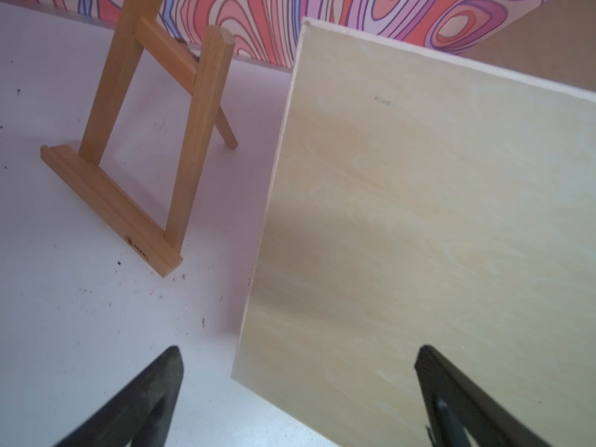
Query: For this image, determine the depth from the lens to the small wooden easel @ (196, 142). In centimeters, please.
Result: about 22.7 cm
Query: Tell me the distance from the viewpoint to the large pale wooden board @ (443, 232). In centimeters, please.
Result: about 14.1 cm
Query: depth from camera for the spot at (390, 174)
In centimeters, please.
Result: about 13.9 cm
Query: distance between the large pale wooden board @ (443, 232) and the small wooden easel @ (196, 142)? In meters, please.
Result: about 0.209 m
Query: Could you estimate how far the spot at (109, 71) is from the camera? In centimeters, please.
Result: about 23.0 cm
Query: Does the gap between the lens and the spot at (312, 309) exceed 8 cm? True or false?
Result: true
